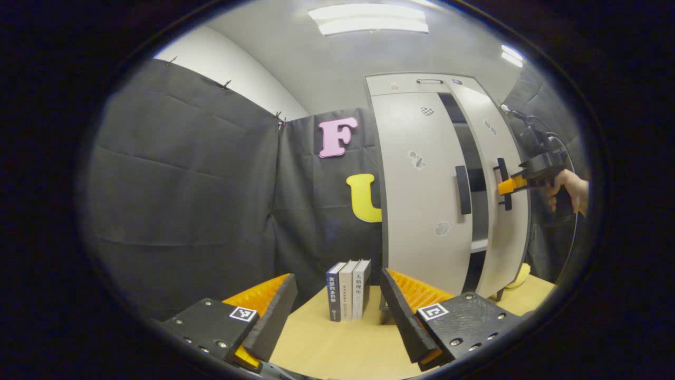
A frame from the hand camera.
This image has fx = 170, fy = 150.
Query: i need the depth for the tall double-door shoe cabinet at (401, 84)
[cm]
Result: 48 cm
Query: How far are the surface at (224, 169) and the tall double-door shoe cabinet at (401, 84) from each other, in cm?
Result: 90 cm
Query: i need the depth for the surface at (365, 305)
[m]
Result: 0.54 m
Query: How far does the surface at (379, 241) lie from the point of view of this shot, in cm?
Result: 93 cm
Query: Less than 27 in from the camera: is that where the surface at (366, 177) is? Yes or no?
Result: No
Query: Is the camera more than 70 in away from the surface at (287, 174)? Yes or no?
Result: No
